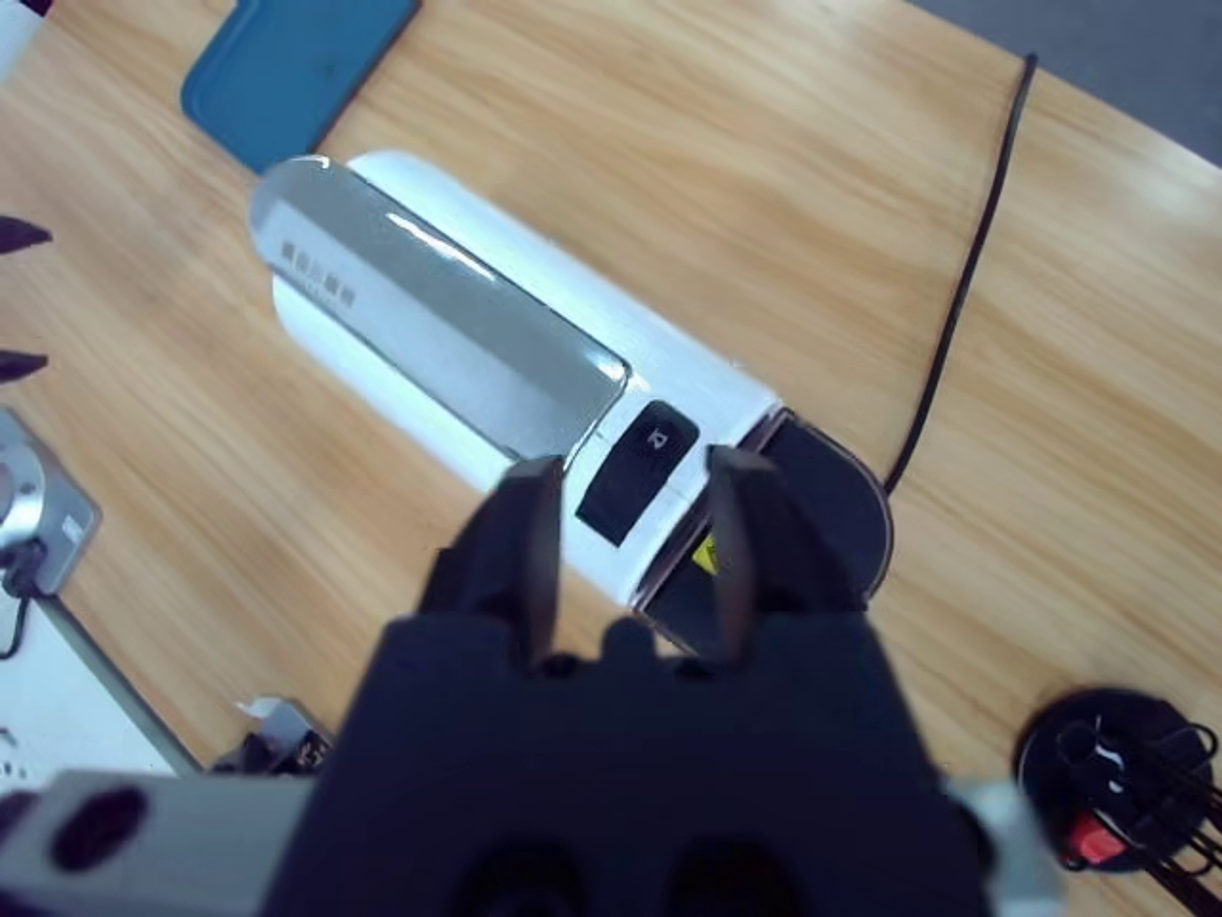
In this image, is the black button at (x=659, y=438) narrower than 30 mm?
yep

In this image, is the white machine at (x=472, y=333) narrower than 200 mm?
yep

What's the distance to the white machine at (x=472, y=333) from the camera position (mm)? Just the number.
198

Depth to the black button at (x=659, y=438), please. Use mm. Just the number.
183

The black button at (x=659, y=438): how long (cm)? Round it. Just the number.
5

